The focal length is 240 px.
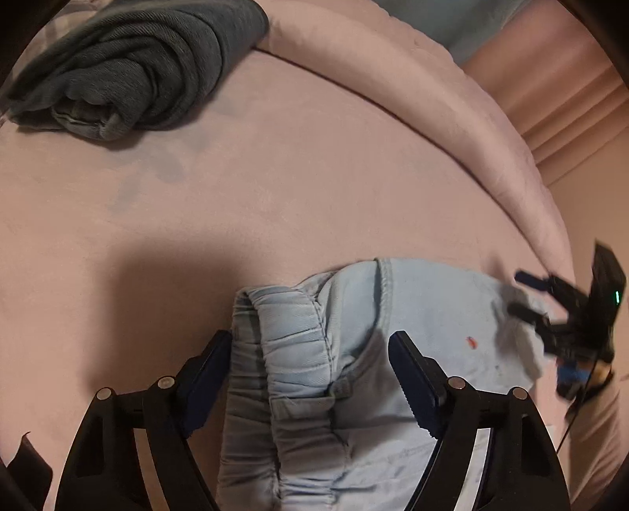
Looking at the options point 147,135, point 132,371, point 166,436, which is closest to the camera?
point 166,436

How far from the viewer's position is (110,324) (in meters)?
0.109

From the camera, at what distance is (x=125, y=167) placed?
0.460 feet

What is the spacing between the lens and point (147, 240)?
13.6 cm

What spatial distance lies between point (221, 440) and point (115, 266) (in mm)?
128

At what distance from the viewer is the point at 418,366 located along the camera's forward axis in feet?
0.271

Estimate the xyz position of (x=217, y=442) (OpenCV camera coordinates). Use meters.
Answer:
(-0.057, 0.103, 0.109)

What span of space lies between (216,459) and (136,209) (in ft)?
0.576

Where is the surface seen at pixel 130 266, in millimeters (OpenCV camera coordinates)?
(-120, -2, 126)

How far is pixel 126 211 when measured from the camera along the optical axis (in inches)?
5.25

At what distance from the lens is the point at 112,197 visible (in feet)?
0.426

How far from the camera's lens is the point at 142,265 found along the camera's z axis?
0.428 ft

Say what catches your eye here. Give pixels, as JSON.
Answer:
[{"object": "pink bed sheet", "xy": [236, 197]}, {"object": "folded dark grey garment", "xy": [134, 71]}]

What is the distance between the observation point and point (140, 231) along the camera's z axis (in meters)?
0.136

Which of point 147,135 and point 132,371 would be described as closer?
point 132,371

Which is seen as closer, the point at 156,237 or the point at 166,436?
the point at 166,436

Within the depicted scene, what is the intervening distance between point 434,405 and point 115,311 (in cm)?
17.2
